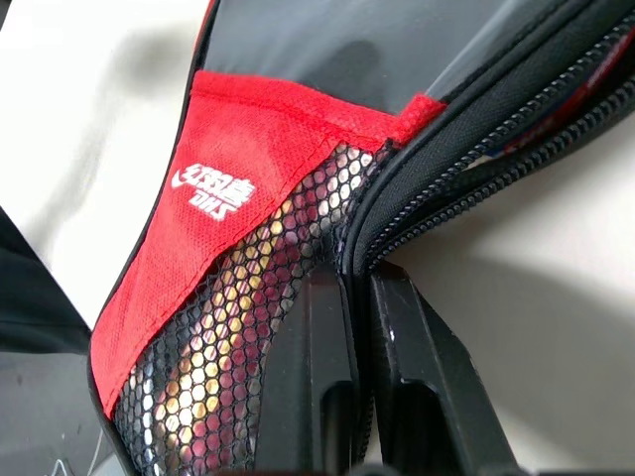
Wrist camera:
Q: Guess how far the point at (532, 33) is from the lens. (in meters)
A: 0.066 m
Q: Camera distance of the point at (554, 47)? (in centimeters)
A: 6.4 cm
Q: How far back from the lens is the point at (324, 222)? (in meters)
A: 0.099 m
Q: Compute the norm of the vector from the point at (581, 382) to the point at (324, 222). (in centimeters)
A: 6.8 cm
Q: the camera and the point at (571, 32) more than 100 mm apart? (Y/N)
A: N
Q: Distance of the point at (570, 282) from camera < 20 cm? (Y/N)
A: Y
